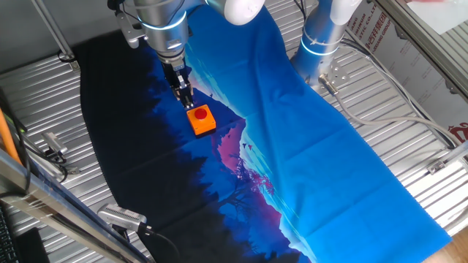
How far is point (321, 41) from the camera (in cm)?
103.2
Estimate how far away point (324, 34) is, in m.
1.007
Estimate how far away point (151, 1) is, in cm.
61.9
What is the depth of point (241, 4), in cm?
61.1
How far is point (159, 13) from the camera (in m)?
0.644
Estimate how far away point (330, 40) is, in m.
1.025
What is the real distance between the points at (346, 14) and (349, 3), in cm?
4.8
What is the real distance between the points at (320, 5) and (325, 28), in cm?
6.9
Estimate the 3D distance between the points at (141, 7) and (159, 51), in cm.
11.9
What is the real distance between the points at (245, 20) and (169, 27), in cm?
15.7
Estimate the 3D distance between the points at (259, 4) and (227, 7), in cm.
6.8
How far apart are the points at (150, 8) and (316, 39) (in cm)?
57.5
